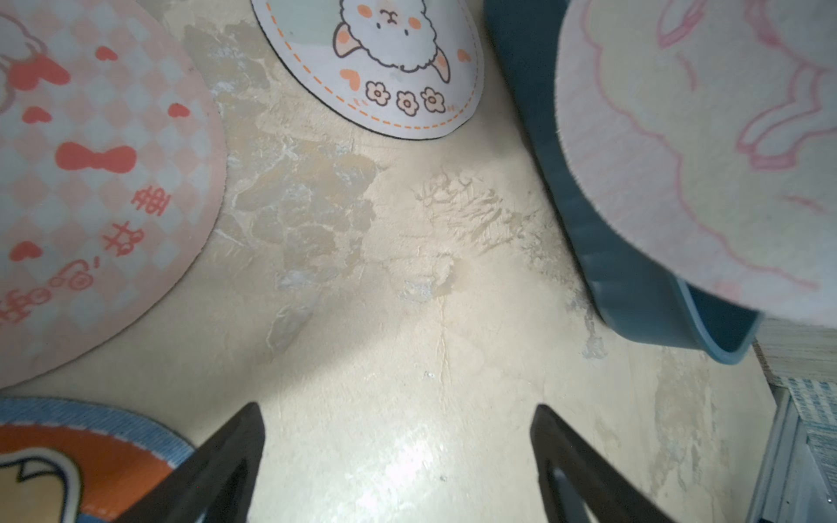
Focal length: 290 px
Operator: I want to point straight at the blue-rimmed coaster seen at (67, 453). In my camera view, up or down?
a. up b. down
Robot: b
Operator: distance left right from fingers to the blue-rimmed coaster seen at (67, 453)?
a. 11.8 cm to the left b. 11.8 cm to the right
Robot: a
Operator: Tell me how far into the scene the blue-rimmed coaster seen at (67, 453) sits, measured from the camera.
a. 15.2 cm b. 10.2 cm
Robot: b
